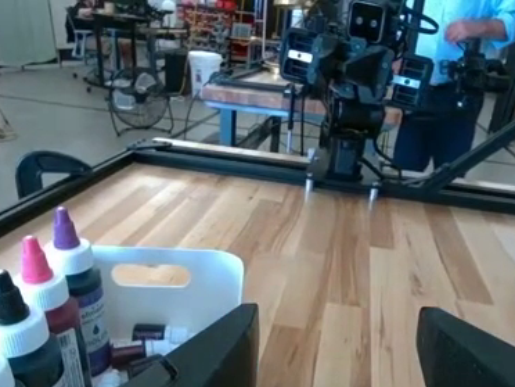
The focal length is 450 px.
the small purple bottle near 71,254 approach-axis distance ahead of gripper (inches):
6.4
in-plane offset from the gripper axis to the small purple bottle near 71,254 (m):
left 0.158, down 0.041
